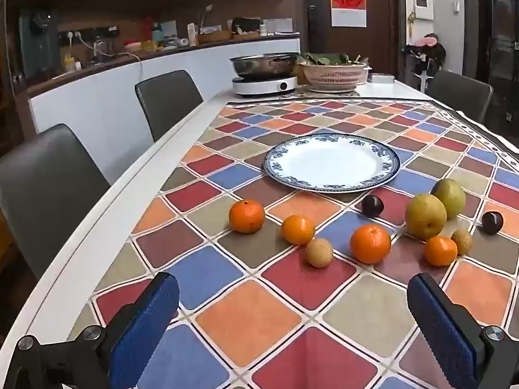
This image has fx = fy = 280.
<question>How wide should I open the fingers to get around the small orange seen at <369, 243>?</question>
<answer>Approx. 3.9 centimetres.</answer>
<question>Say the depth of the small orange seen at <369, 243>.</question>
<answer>Approx. 24.5 centimetres.</answer>
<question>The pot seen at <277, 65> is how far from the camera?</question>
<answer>Approx. 88.0 centimetres.</answer>
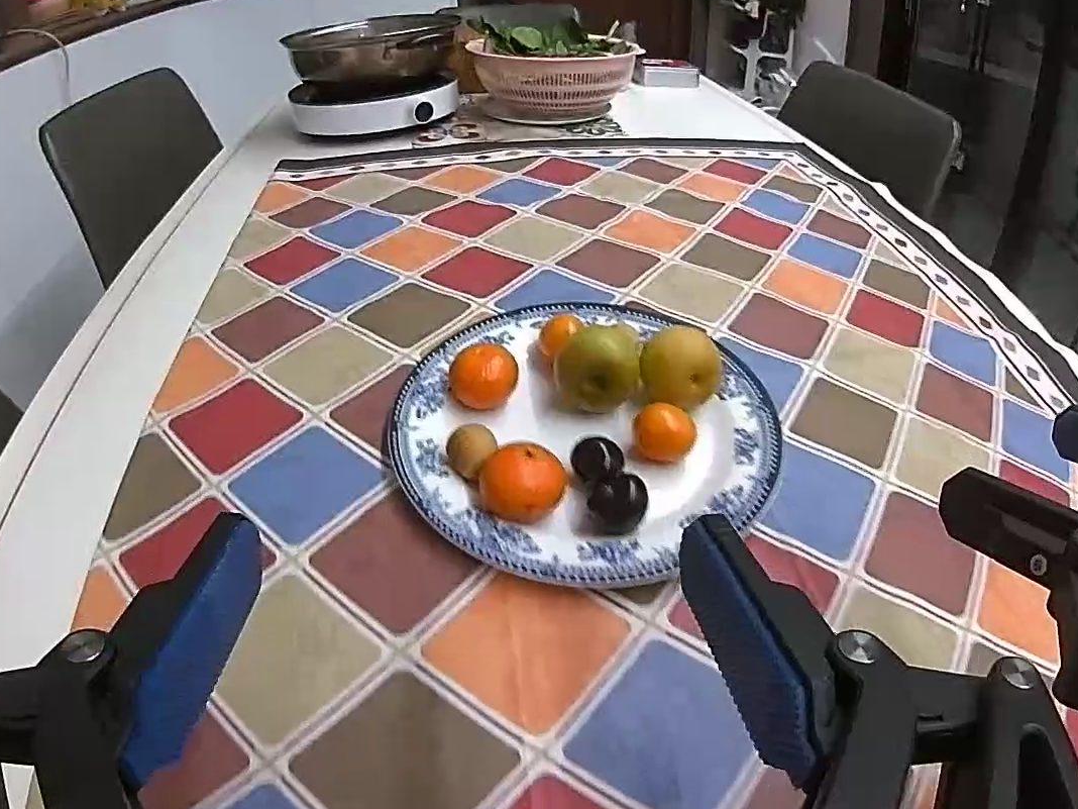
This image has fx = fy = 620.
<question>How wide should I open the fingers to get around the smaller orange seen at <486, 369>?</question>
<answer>Approx. 3.9 centimetres.</answer>
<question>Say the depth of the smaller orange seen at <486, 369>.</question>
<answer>Approx. 34.4 centimetres.</answer>
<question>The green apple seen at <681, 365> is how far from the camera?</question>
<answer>Approx. 32.8 centimetres.</answer>
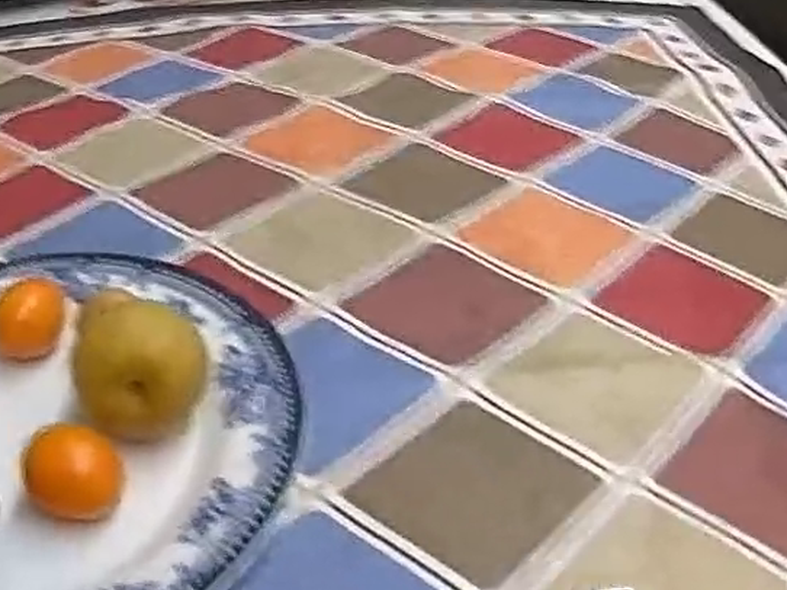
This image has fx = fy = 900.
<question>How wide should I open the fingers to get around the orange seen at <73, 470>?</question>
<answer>Approx. 3.3 centimetres.</answer>
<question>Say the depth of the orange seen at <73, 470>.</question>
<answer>Approx. 27.6 centimetres.</answer>
